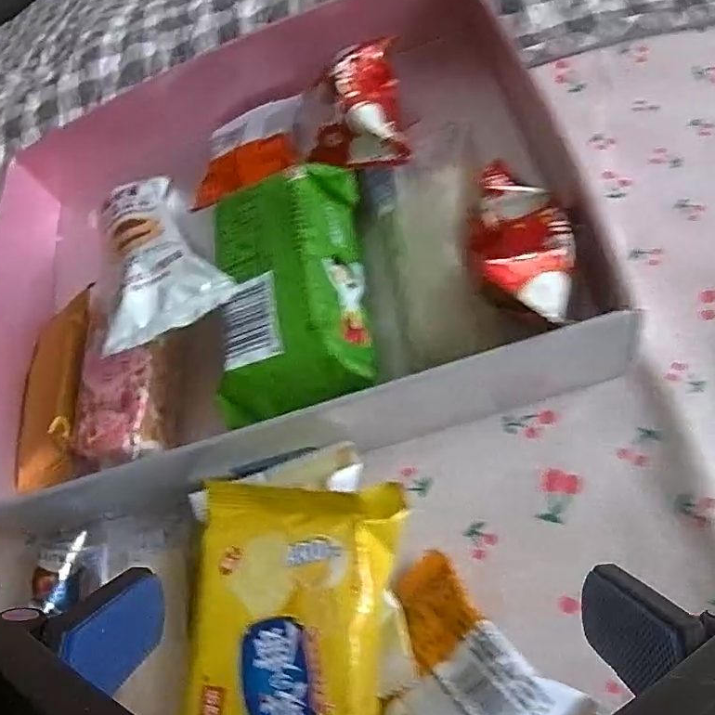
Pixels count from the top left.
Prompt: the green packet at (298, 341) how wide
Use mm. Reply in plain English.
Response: Looks like 47 mm.

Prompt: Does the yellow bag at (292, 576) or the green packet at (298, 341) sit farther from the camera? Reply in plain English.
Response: The green packet is further away.

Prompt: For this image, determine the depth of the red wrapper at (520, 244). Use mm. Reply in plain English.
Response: The depth is 211 mm.

